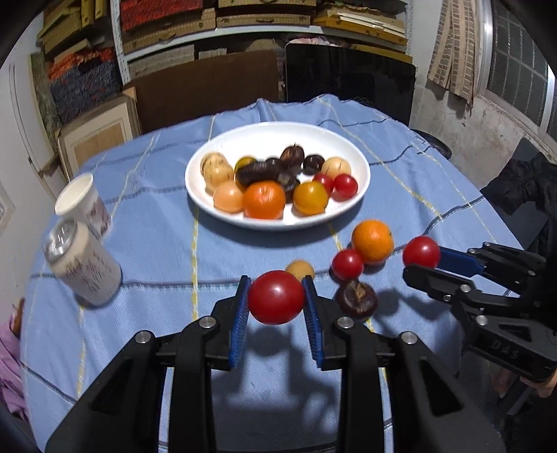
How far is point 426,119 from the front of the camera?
3.838 feet

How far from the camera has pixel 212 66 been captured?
88.1 centimetres

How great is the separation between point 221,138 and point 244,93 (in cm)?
94.0

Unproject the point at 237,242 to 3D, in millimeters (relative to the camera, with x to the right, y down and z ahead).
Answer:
(-41, 14, 232)

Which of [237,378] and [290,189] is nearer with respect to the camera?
[237,378]

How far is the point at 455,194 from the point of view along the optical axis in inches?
10.97

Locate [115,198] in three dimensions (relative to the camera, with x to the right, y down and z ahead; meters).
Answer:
(-0.278, -0.054, 0.295)

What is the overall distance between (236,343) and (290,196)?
0.198 meters

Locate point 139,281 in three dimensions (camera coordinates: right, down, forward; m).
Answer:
(-0.151, 0.058, 0.199)

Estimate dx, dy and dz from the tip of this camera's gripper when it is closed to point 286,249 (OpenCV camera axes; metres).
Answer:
(0.012, -0.014, 0.096)

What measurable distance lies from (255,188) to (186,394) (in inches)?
7.75

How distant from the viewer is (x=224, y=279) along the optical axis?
0.203 metres

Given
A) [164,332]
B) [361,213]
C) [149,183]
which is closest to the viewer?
[164,332]

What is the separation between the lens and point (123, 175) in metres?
0.343

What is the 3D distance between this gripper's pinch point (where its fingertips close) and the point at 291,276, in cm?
2.5

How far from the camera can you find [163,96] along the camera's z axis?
902mm

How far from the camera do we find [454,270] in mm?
123

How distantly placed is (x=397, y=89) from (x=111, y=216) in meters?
1.667

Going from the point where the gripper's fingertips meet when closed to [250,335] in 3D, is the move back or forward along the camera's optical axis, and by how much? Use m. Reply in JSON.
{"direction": "forward", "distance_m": 0.038}

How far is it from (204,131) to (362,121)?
0.388m

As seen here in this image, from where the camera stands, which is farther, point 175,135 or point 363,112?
point 363,112

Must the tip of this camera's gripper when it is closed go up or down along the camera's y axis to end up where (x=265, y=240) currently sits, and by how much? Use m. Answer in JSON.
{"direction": "up", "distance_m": 0.023}

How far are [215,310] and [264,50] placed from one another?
1.300 metres

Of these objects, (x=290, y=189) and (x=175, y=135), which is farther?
(x=175, y=135)

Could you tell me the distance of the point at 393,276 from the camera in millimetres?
201

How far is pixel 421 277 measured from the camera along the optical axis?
4.65 inches

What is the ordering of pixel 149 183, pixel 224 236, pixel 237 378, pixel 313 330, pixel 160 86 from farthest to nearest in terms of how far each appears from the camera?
pixel 160 86, pixel 149 183, pixel 224 236, pixel 237 378, pixel 313 330
